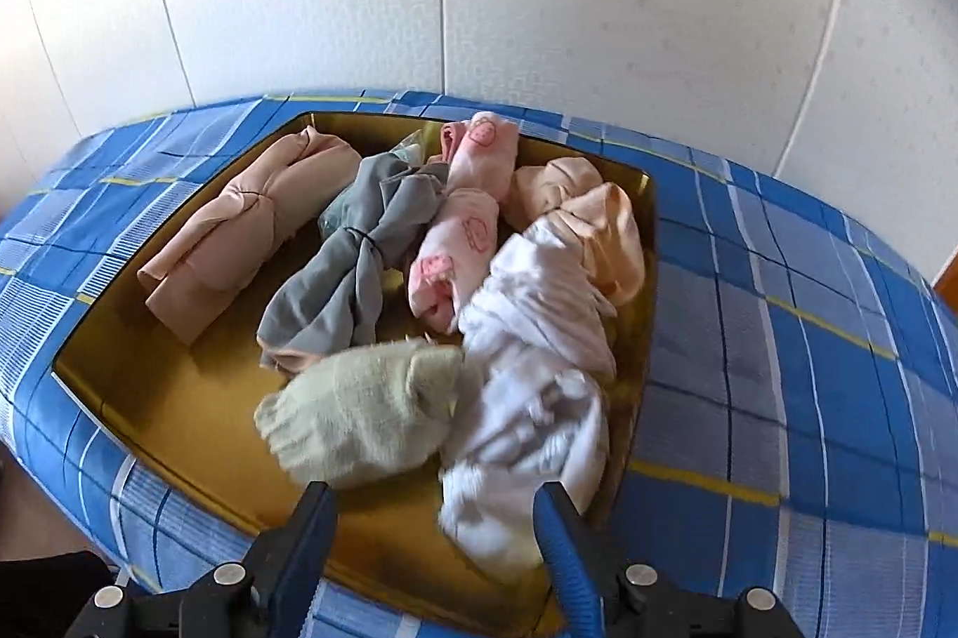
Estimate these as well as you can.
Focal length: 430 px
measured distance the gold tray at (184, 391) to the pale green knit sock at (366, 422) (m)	0.142
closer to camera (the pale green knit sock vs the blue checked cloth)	pale green knit sock
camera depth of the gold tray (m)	0.226
